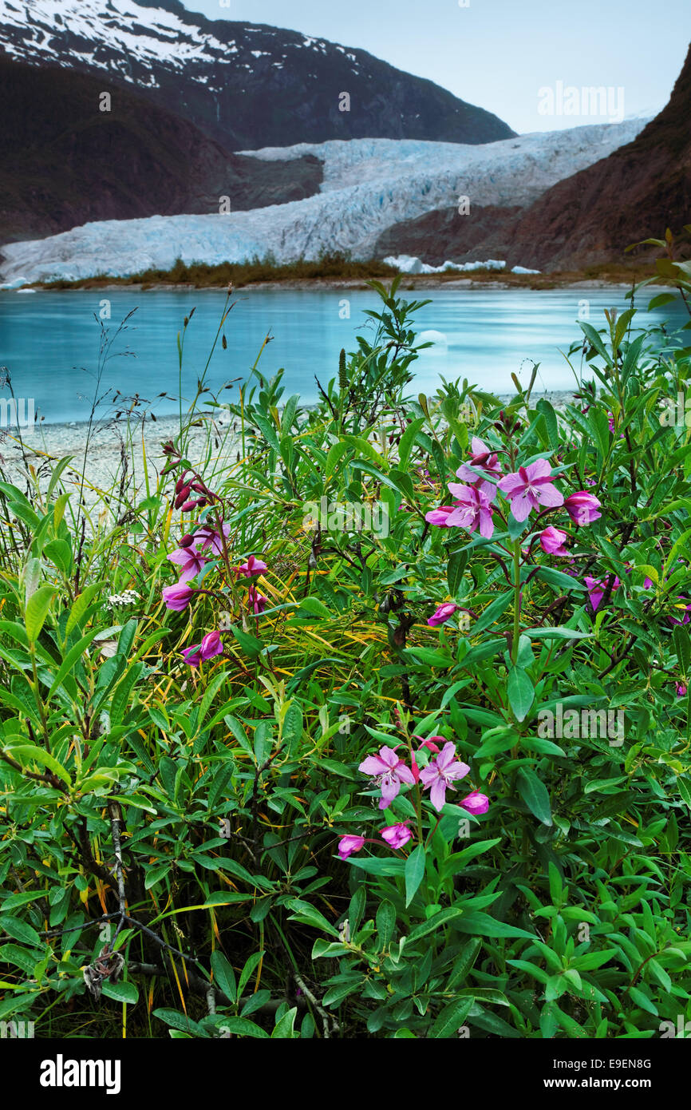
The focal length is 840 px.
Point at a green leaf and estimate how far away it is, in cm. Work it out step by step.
Position in the image: (487, 925)
Opposite edges: (455, 919), (534, 935)
Apparent size = sqrt((534 - 455)**2 + (935 - 919)**2) = 81 px
Actual size ~ 5.9 cm
Distance = focal length * actual size / apparent size = 840 * 5.9 / 81 = 61.2 cm
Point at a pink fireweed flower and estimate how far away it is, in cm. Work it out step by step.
Position in the image: (443, 774)
Opposite edges: (432, 805), (454, 743)
Apparent size = sqrt((454 - 432)**2 + (805 - 743)**2) = 66 px
Actual size ~ 4.7 cm
Distance = focal length * actual size / apparent size = 840 * 4.7 / 66 = 59.8 cm
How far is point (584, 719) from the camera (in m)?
0.65
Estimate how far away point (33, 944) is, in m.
0.63
